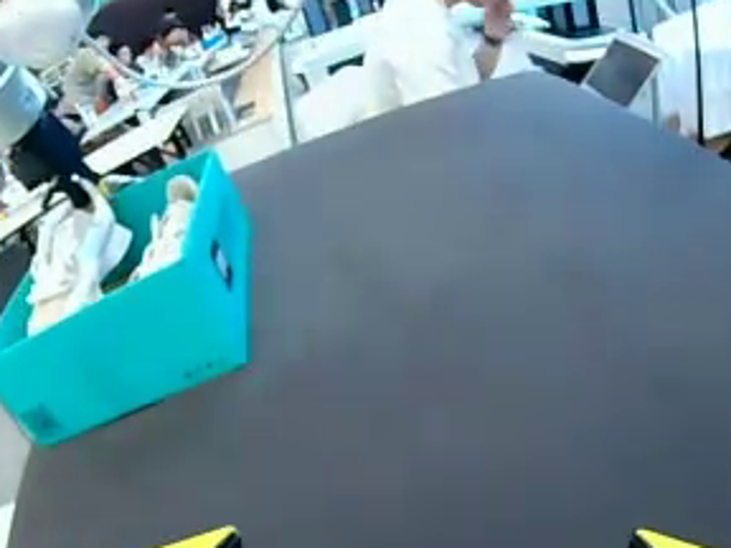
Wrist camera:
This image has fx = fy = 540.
| Distance (the surface at <407, 150>, the surface at <595, 437>) (cm) | 64 |
| relative depth the surface at <341, 95> wrt the surface at <366, 242> (cm) | 74 |
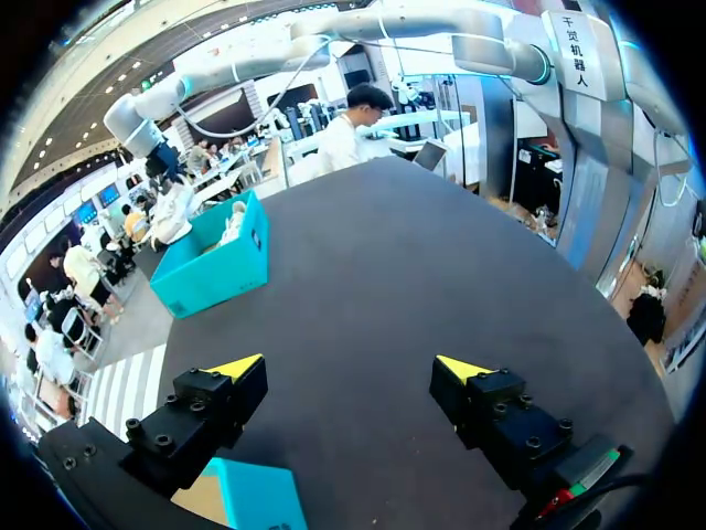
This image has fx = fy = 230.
| Distance (the surface at <203, 171>, the surface at <525, 172>) (cm) | 435 |
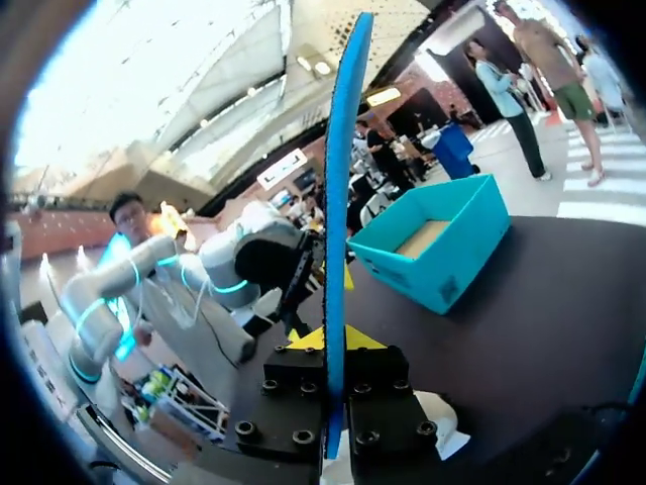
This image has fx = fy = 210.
| Distance (the surface at <294, 249>, the surface at <321, 94>) (cm) | 723 |
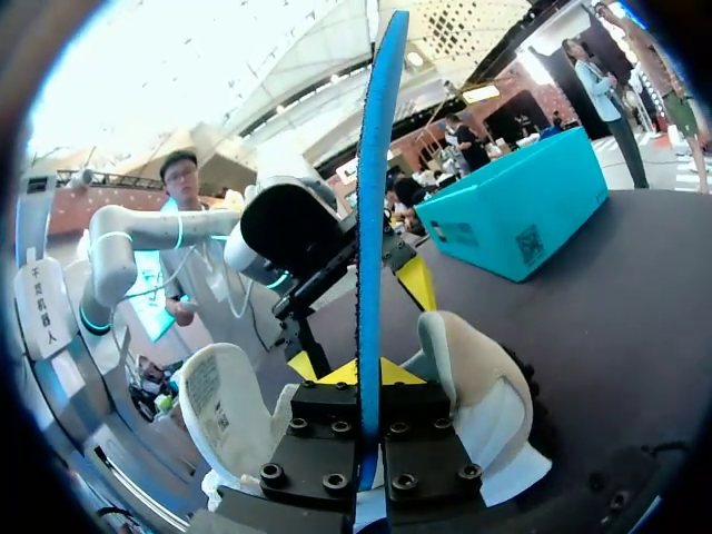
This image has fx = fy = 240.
| Distance (the surface at <539, 226>, the surface at <328, 276>) (cm) | 28 |
